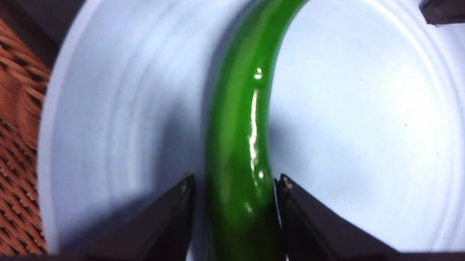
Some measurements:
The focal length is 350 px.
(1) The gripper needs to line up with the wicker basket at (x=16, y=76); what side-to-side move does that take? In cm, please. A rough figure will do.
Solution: 11 cm left
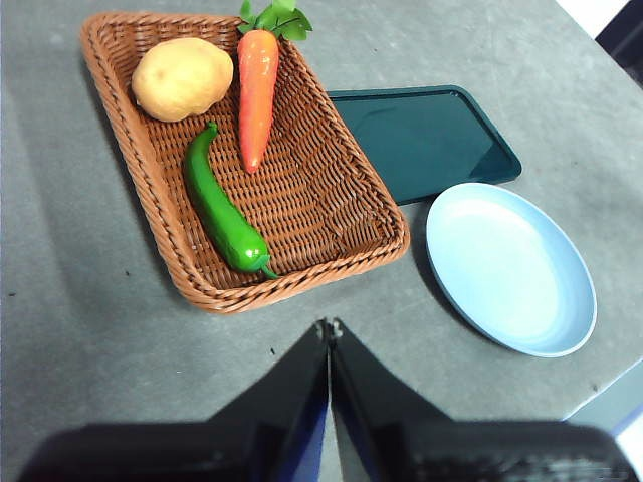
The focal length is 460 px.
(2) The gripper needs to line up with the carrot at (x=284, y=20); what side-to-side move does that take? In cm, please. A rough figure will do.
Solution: 4 cm left
